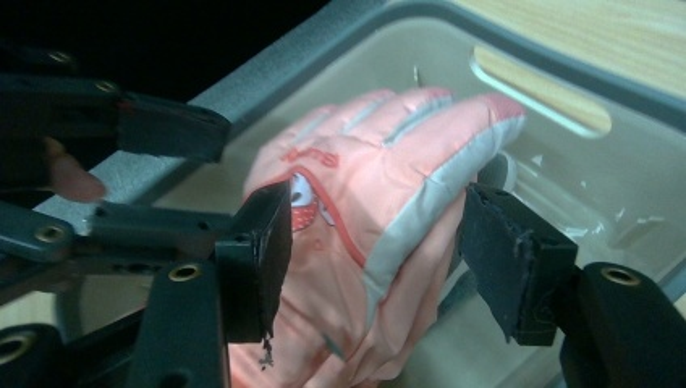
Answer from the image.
[request] Estimate the distance from the camera to the spot at pixel x=508, y=306. I need it in millimetres. A rough figure will do. Format: JSON
[reply] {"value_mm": 77}
[request] Estimate the distance from the camera to the spot at pixel x=633, y=288. I need it in millimetres. A rough figure will do. Format: JSON
[reply] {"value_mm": 62}
[request] Estimate the distance from the camera to the spot at pixel x=583, y=207. I need it in millimetres. A rough figure will do. Format: JSON
[reply] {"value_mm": 201}
[request] Estimate the distance from the camera to the spot at pixel x=246, y=274. I need it in millimetres. A rough figure will do. Format: JSON
[reply] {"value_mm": 69}
[request] Estimate the distance from the camera to the spot at pixel x=342, y=138. I need it in millimetres. A rough figure will do. Format: JSON
[reply] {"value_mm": 146}
